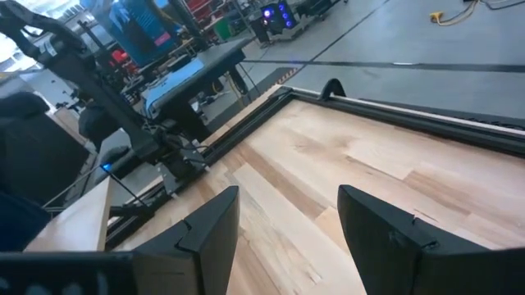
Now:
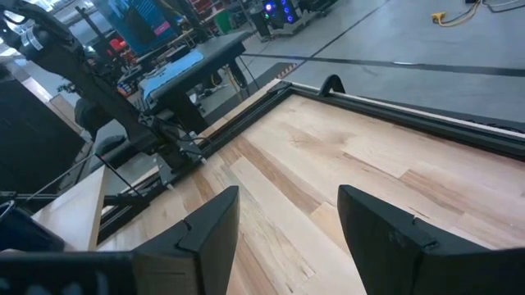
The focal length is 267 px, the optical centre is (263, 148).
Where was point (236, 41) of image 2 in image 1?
[236, 48]
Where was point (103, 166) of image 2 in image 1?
[108, 177]
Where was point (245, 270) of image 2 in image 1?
[251, 276]
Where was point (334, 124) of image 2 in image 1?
[335, 128]
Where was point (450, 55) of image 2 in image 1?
[450, 54]
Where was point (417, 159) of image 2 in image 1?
[420, 160]
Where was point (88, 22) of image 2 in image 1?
[90, 35]
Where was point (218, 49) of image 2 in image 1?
[218, 57]
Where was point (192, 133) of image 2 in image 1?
[195, 141]
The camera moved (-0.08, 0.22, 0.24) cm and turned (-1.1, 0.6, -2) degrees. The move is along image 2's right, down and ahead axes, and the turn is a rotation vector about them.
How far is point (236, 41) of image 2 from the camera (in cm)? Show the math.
Match in image 1: (236, 48)
Lens distortion: small
Corrected for the turn = (236, 48) rotated by (1.1, -0.6, 2) degrees = (237, 41)
Disparity in x = 237 - 236 = 1 px, too small to triangulate
Estimated depth ~ 105.9 cm
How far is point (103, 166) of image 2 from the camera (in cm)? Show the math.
Match in image 1: (108, 177)
Lens distortion: small
Corrected for the turn = (108, 177) rotated by (1.1, -0.6, 2) degrees = (104, 166)
Disparity in x = 104 - 103 = 1 px, too small to triangulate
Estimated depth ~ 59.1 cm
